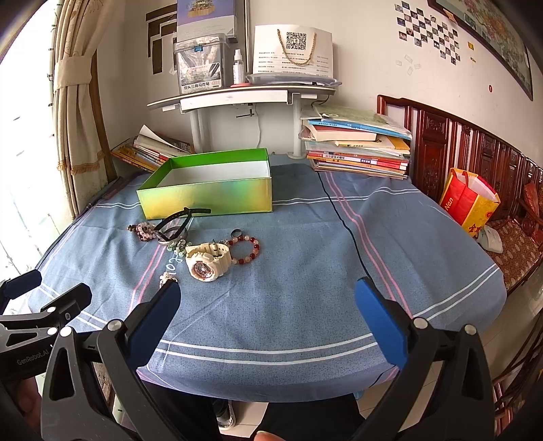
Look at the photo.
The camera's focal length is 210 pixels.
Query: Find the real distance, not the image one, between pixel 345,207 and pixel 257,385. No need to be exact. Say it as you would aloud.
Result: Thirty-seven centimetres.
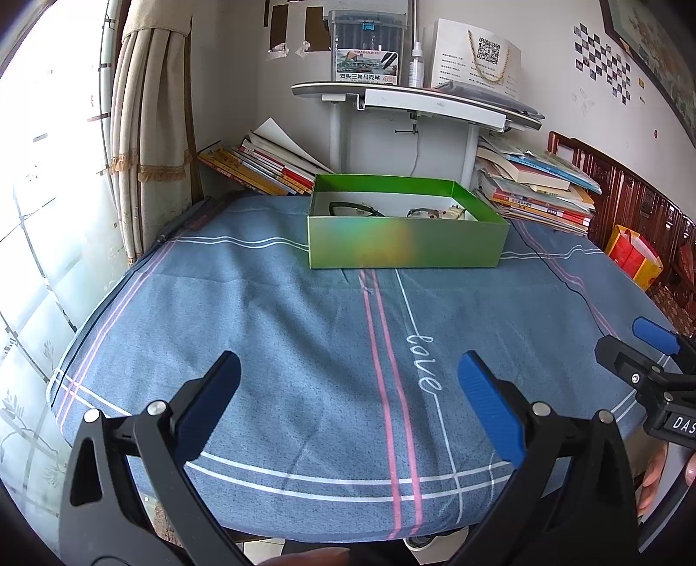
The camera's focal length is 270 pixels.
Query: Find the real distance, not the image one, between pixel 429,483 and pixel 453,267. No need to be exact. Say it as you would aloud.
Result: Twenty-eight centimetres.
